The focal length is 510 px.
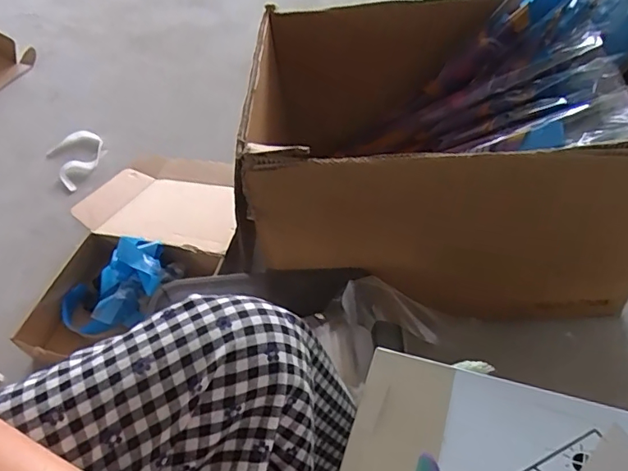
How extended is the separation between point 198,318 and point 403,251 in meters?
0.489

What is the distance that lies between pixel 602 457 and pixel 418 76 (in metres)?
0.877

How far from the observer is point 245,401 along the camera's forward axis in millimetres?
329

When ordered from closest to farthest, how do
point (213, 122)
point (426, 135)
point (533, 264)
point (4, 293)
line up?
1. point (533, 264)
2. point (426, 135)
3. point (4, 293)
4. point (213, 122)

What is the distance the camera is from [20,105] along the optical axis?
1.735 meters

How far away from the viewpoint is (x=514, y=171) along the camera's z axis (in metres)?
0.645

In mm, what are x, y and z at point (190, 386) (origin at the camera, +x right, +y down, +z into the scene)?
(-78, 95, 321)

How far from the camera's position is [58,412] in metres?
0.313

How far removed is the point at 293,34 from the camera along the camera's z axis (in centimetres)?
97.9

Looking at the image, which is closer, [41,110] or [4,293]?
[4,293]

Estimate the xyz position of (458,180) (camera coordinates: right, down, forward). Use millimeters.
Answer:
(188, -72, 665)

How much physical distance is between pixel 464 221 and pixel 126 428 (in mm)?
543

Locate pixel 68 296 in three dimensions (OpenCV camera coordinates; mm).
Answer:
(-494, 123, 1028)

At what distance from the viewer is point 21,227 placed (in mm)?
1278

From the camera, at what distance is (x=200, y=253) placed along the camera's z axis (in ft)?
3.367

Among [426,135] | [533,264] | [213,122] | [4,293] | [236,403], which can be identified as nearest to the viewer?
[236,403]

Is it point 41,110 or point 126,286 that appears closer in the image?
point 126,286

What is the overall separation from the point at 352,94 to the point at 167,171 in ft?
1.827

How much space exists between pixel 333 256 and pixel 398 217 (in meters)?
0.147

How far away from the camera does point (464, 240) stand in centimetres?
74.9

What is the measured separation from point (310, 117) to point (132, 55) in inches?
42.18

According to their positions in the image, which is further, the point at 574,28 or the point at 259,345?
the point at 574,28

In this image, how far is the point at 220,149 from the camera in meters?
1.646
